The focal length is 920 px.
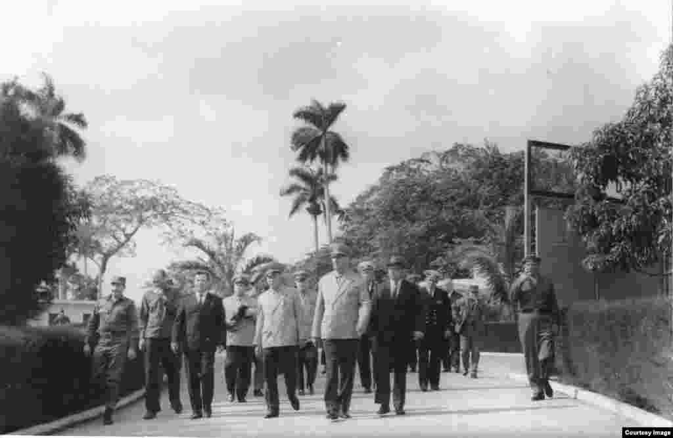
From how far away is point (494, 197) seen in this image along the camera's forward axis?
46.7 meters

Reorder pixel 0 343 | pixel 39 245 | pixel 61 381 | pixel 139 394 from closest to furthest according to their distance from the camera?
pixel 0 343 < pixel 61 381 < pixel 139 394 < pixel 39 245

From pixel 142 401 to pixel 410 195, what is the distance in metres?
33.6

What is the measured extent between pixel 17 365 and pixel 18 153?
53.0 ft

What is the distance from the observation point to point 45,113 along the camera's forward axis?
24109mm

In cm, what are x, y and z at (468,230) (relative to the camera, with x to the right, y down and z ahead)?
(673, 57, 4675)

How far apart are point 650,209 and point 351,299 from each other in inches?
290

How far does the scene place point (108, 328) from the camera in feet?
38.9

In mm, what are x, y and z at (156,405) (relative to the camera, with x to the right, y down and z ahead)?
(-2336, 2417, 11852)

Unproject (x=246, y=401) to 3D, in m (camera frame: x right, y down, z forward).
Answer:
(-1.37, 2.78, 13.92)

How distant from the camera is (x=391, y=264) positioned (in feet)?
37.0

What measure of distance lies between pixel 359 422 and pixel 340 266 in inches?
70.9

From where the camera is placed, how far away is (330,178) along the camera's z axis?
4100 centimetres

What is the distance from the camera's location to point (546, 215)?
17766mm

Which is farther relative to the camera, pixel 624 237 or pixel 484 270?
pixel 484 270

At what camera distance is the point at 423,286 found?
15.7 m

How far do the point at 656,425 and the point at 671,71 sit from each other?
7.11 m

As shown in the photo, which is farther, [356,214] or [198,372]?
[356,214]

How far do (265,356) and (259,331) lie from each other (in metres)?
0.43

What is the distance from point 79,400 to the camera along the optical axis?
1238 centimetres

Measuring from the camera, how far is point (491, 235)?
133ft

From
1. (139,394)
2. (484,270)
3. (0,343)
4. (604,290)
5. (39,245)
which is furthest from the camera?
(484,270)

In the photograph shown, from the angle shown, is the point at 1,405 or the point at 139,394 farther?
the point at 139,394
